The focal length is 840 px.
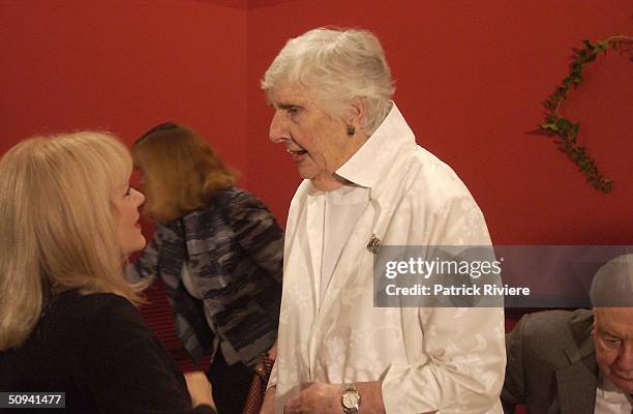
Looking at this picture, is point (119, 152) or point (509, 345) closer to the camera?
point (119, 152)

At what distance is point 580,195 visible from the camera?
2420mm

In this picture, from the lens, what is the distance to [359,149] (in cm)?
151

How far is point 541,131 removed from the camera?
8.13 feet

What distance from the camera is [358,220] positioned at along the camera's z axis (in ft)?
4.93

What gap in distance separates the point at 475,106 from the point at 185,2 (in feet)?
3.93

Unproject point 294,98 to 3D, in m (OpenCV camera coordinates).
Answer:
(-0.04, -0.19, 1.50)

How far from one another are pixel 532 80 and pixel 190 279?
121cm

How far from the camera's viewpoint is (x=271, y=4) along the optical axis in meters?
3.25

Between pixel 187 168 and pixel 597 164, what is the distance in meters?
1.23

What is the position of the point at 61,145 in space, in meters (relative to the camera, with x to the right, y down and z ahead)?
(-0.38, -0.09, 1.24)

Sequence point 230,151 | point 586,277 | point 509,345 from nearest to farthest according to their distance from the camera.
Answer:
point 509,345
point 586,277
point 230,151

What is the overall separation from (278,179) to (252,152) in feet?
0.59

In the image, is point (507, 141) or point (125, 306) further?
point (507, 141)

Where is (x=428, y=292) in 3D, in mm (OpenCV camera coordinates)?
(183, 139, 1375)

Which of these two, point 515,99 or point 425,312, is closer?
point 425,312

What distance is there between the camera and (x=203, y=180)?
2.64m

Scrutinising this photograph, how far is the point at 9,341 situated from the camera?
3.91 ft

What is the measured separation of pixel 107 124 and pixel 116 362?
1.96 meters

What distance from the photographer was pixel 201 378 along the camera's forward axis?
4.59 ft

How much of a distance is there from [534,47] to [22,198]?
5.61 feet

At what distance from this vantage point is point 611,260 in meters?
2.16

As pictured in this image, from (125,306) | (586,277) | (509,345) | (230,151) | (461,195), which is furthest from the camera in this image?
(230,151)
